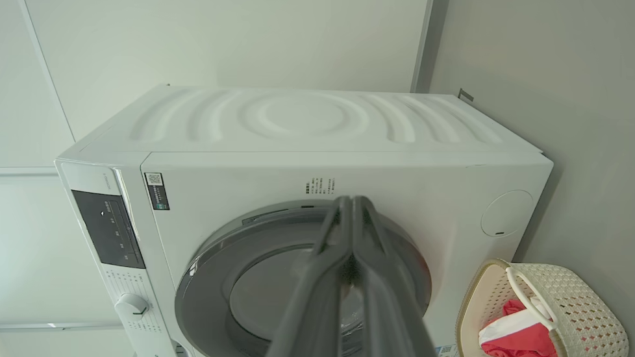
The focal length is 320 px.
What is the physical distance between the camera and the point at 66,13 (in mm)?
680

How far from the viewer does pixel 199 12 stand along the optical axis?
2.304 feet

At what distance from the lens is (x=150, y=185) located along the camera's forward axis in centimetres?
34.3

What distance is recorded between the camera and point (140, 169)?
0.34 meters

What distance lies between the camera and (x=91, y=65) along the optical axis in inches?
28.73

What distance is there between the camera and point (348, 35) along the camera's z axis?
29.36 inches

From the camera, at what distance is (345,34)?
2.448ft
